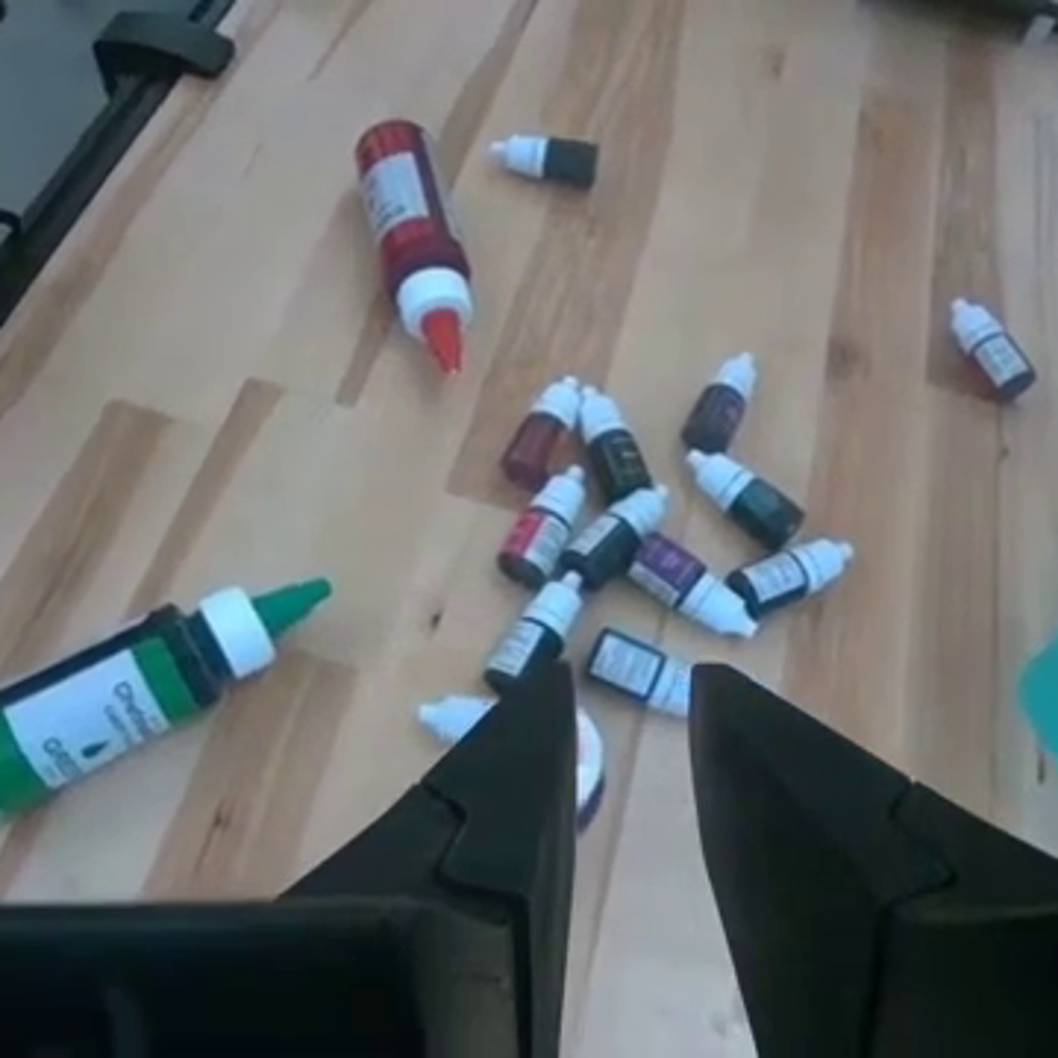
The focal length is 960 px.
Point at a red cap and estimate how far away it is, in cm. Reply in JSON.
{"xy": [442, 321], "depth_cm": 36.3}
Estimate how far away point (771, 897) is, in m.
0.079
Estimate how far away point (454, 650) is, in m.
0.325
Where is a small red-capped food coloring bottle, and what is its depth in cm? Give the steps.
Location: (404, 192)
Edges: (382, 258), (455, 236)
Size in the image = sqrt((455 - 382)**2 + (258 - 236)**2) = 76 px
Real size ~ 3.0 cm
Depth = focal length * real size / size in the image = 960 * 3.0 / 76 = 37.9 cm
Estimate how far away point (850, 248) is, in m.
0.440
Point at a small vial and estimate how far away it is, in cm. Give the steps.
Location: (756, 504)
Edges: (688, 455), (793, 534)
Size in the image = sqrt((793 - 688)**2 + (534 - 455)**2) = 131 px
Real size ~ 4.9 cm
Depth = focal length * real size / size in the image = 960 * 4.9 / 131 = 35.9 cm
